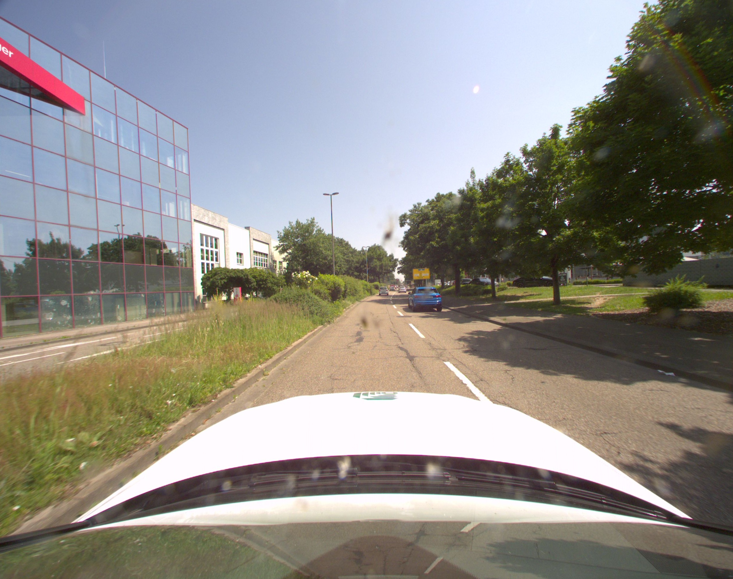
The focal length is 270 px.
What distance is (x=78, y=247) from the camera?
66.2 feet

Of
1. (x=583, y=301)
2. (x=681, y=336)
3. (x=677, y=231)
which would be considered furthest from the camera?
(x=583, y=301)

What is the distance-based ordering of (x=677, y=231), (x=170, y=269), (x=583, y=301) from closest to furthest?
(x=677, y=231) < (x=583, y=301) < (x=170, y=269)

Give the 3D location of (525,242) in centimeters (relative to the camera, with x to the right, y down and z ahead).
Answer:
(820, -241, 1461)

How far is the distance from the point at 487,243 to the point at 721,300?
9.55 meters

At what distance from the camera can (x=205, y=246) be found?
128ft

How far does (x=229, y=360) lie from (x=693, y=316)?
1252 centimetres

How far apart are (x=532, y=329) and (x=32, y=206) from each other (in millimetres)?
27632

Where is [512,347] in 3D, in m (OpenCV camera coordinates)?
(3.41, 1.43, 6.64)

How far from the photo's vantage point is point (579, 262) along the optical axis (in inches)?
479

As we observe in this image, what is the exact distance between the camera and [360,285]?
3321cm

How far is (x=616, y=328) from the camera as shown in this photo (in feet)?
25.3

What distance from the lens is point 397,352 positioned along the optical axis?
628 cm

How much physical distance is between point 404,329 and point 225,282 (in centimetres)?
3178

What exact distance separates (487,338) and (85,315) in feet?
84.0

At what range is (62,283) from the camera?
58.4 ft

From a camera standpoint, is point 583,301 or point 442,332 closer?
point 442,332

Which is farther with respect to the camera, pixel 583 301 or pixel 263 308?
pixel 583 301

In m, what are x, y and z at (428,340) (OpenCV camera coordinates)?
(1.63, 1.48, 7.78)

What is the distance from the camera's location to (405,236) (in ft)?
101

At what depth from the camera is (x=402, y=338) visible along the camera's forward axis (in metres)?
8.03

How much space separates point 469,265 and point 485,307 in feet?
33.6
